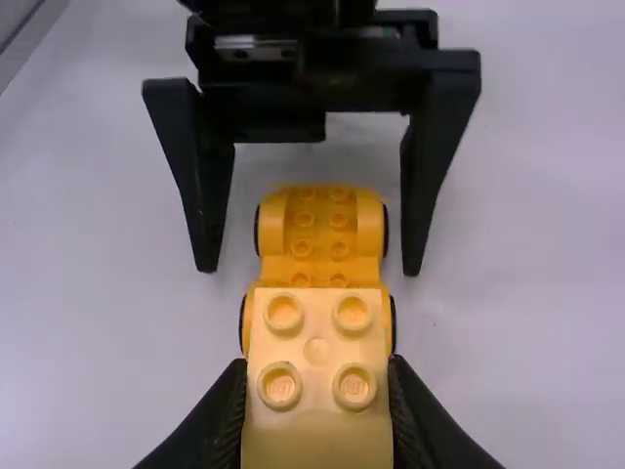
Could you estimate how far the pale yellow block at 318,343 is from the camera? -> Roughly 8.9 centimeters from the viewpoint.
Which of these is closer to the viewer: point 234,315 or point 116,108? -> Going with point 234,315.
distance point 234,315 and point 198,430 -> Close to 12.0 centimeters.
